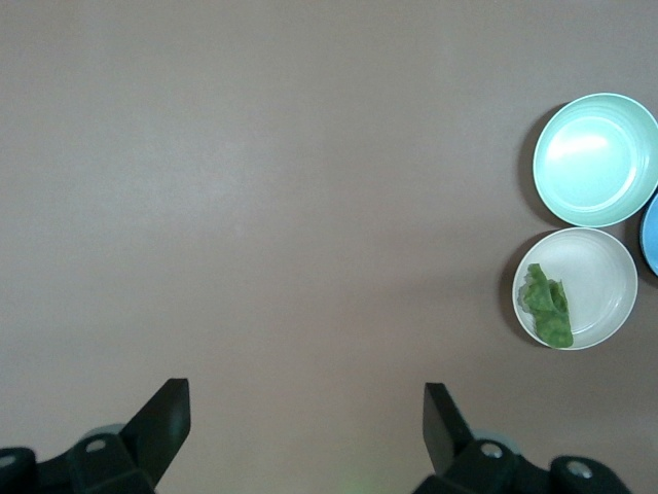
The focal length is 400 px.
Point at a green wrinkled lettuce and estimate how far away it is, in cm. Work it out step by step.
Location: (542, 295)
Opposite edges: (532, 265), (560, 347)
Apparent size = √((560 - 532)² + (347 - 265)²) = 87 px
True size ≈ 13.6 cm
Distance from the camera = focal length × true size / apparent size = 400 × 13.6 / 87 = 62.5 cm
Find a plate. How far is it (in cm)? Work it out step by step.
Location: (594, 167)
Opposite edges: (595, 94), (595, 226)
Apparent size = 226 - 94 = 132 px
True size ≈ 19.8 cm
Distance from the camera = focal length × true size / apparent size = 400 × 19.8 / 132 = 60.0 cm
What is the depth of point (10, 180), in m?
0.615
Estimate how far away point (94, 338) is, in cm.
65.1
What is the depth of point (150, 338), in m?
0.651
